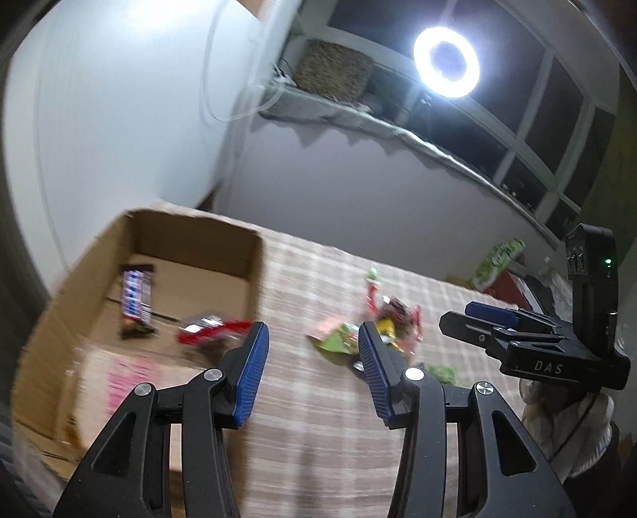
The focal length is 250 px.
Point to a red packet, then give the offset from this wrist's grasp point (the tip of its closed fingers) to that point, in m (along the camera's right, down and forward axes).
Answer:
(211, 328), offset (-0.070, 0.008, 0.023)

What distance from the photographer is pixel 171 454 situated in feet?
0.317

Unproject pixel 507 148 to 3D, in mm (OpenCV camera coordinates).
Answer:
(1390, -839, 1193)

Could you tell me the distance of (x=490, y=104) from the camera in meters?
1.031

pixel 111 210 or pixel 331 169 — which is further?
pixel 331 169

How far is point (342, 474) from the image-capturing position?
146 mm

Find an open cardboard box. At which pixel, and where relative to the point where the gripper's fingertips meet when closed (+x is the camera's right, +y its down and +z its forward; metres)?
(239, 255), offset (-0.081, -0.046, 0.130)

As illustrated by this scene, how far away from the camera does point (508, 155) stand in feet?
4.024

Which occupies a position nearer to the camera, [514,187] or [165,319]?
[165,319]

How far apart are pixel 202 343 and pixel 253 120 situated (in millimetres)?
670

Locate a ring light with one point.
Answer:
(446, 62)

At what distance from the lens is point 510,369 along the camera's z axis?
93mm

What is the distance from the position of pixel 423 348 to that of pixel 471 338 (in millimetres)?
166

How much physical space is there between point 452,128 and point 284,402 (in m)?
1.661

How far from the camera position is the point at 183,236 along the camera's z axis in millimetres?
242

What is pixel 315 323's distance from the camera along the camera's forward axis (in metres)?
0.265

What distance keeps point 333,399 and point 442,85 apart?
0.921m

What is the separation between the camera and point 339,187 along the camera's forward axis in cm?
74.3

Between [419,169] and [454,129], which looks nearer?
[419,169]

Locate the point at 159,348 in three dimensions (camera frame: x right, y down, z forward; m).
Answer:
(-0.136, 0.073, 0.177)
